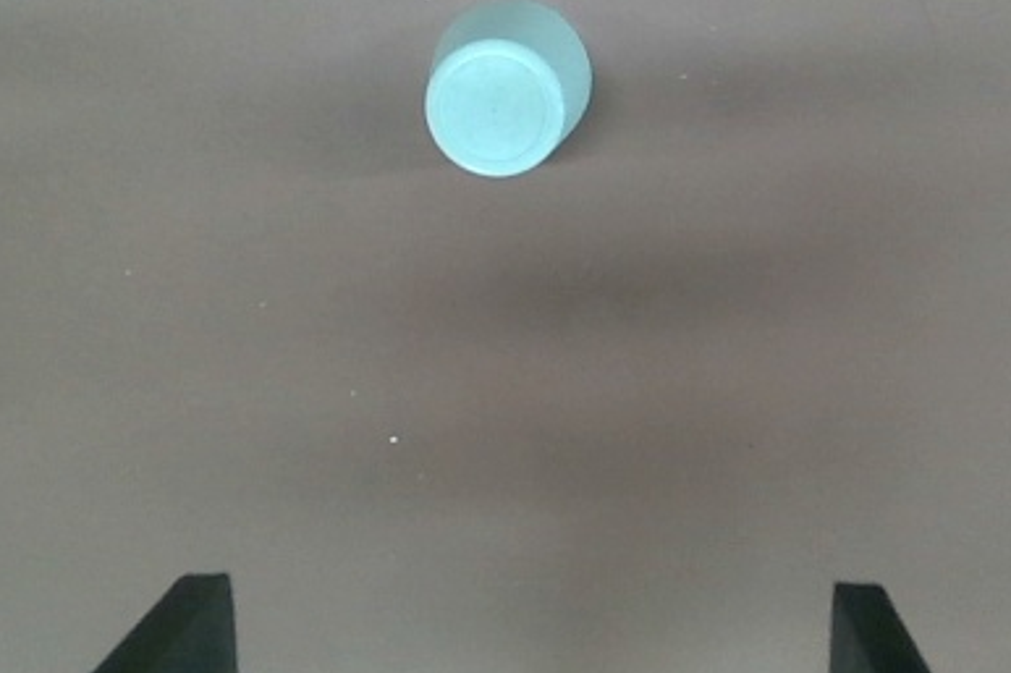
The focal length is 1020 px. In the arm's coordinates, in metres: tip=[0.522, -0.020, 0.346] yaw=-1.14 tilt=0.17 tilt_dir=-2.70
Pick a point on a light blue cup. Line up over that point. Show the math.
Light blue cup: at (512, 64)
Where the gripper would land: (577, 157)
Error right in the picture ≈ -0.024 m
Error up in the picture ≈ 0.056 m
Picture right, in the arm's axes = (cos(yaw), sin(yaw)) = (cos(-1.14), sin(-1.14)) = (0.418, -0.909)
Picture up, in the arm's axes = (-sin(yaw), cos(yaw)) = (0.909, 0.418)
Move = error right × picture right + error up × picture up = -0.024 × (0.418, -0.909) + 0.056 × (0.909, 0.418) = (0.041, 0.045) m
Goal = tip + move = (0.522, -0.020) + (0.041, 0.045) = (0.563, 0.025) m
Distance to move = √(0.041² + 0.045²) = 0.061 m
Lined up before the move (within 0.02 m)? 0.061 ≥ 0.02, so no
